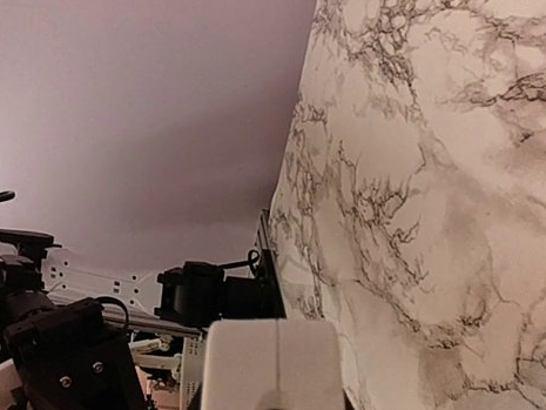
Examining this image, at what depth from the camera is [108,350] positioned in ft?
0.679

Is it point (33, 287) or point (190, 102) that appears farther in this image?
point (190, 102)

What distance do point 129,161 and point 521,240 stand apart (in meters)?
0.643

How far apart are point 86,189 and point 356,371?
59.6 centimetres

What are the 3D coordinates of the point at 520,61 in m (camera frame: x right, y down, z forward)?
(0.111, -0.061, 0.148)

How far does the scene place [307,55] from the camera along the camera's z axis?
570mm

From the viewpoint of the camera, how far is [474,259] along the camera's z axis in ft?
0.561

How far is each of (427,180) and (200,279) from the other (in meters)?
0.366

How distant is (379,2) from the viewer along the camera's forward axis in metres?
0.313

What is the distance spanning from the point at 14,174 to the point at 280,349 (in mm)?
768

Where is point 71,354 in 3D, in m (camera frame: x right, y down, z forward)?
(-0.112, 0.086, 0.198)

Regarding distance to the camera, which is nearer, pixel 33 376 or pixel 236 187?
pixel 33 376

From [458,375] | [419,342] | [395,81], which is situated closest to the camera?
[458,375]

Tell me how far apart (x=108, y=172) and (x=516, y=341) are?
676 millimetres

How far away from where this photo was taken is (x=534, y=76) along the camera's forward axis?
14.0cm

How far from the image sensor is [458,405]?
0.160m

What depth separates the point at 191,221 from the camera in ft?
2.427

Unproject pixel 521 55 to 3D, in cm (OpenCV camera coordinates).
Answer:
(11.2, -6.4, 14.8)

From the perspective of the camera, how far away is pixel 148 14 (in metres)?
0.574

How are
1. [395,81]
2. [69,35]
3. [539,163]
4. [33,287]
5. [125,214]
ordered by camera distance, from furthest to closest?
1. [125,214]
2. [69,35]
3. [33,287]
4. [395,81]
5. [539,163]

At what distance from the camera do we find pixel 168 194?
710 millimetres

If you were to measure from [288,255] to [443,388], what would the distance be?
13.71 inches

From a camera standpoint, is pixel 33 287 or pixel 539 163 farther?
pixel 33 287
